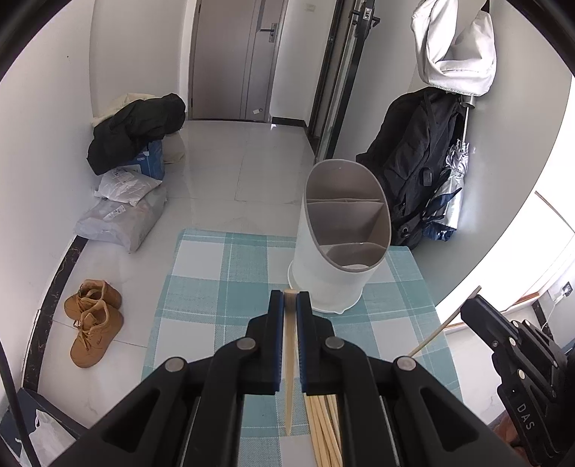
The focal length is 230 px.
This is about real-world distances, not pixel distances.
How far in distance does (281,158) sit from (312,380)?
1.65 m

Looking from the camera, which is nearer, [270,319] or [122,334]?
[270,319]

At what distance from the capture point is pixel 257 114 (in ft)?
7.10

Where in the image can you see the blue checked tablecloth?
[221, 287]

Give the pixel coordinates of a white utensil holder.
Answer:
[339, 249]

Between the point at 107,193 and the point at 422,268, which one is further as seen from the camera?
the point at 107,193

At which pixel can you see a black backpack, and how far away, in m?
[420,163], 0.388 m

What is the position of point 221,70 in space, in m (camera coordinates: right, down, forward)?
(-0.638, -1.600, 1.786)

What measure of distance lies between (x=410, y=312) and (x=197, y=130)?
2.14 m

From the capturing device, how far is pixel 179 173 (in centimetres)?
128.4

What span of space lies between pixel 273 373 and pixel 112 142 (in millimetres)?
1033

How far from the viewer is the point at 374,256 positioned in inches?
10.14

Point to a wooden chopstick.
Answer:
(289, 362)

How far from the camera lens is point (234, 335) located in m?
0.27

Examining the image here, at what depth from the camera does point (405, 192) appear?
1.454 ft

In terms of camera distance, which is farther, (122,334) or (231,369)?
(122,334)

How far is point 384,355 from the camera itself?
0.879 feet

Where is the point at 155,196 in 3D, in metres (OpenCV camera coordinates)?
(-0.619, -0.181, 0.947)

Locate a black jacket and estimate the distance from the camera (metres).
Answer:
(135, 130), 0.750 metres

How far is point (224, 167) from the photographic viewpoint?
4.588 feet

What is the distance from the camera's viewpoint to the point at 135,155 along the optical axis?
32.21 inches

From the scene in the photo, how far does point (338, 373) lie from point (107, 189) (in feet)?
3.87
